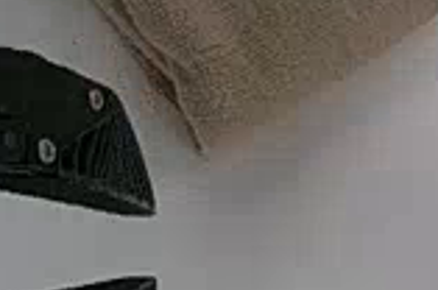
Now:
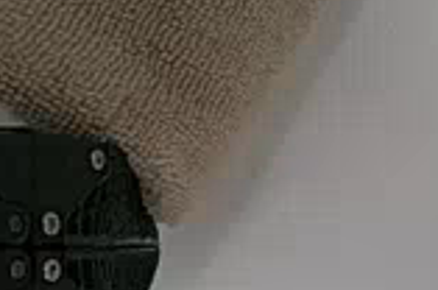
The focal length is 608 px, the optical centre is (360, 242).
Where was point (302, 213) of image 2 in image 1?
[398, 161]
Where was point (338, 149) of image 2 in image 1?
[415, 112]
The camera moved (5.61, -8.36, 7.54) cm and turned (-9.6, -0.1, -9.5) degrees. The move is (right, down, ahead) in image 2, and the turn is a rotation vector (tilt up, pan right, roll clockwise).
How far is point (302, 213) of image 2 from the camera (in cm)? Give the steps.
Same point in image 1: (398, 161)
Lens distortion: small
With the camera's turn undone = (398, 161) rotated by (9.6, 0.1, 9.5) degrees = (422, 62)
Disparity in y = 62 - 213 = -151 px
Pixels from centre = 62 - 242 = -180 px
Depth = (focal length * move down - pixels from centre * move ahead) / disparity = (608 * (-8.36) - (-180) * 7.54) / (-151) = (-5082.88 - (-1357.2)) / (-151) = -3725.68 / (-151) = 24.7 cm
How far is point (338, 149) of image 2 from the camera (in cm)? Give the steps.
Same point in image 1: (415, 112)
Lens distortion: small
With the camera's turn undone = (415, 112) rotated by (9.6, 0.1, 9.5) degrees = (449, 13)
Disparity in y = 13 - 149 = -136 px
Pixels from centre = 13 - 242 = -229 px
Depth = (focal length * move down - pixels from centre * move ahead) / disparity = (608 * (-8.36) - (-229) * 7.54) / (-136) = (-5082.88 - (-1726.66)) / (-136) = -3356.22 / (-136) = 24.7 cm
